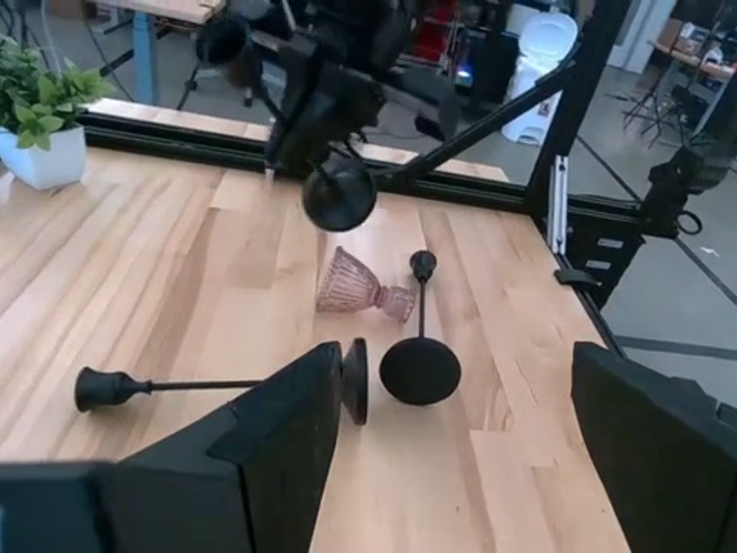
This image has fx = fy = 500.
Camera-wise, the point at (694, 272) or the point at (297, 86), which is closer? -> the point at (297, 86)
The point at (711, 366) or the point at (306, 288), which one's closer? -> the point at (306, 288)
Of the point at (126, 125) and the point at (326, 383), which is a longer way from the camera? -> the point at (126, 125)
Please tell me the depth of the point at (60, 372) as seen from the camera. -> 40.6 centimeters
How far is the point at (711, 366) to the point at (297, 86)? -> 233.4 centimeters
